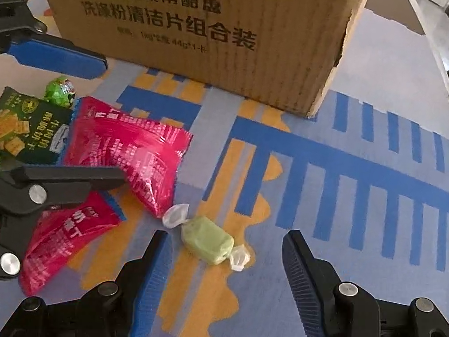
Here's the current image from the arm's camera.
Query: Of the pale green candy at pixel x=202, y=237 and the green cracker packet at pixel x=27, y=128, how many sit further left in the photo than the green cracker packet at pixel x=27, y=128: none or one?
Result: None.
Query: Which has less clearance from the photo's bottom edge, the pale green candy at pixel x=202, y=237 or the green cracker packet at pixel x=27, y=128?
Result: The pale green candy.
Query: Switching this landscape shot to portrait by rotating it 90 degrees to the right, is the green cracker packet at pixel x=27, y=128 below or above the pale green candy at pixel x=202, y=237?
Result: Above.
